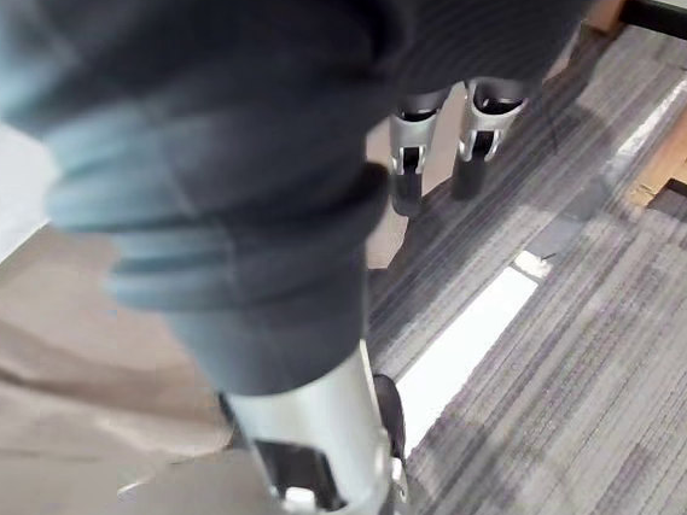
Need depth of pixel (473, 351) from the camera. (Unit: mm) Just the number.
595
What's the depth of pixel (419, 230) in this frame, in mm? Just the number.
689
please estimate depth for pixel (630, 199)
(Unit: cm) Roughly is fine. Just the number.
66
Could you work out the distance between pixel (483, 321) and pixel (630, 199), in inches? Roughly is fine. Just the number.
13
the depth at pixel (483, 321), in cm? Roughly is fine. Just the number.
61
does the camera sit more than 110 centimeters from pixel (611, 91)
no
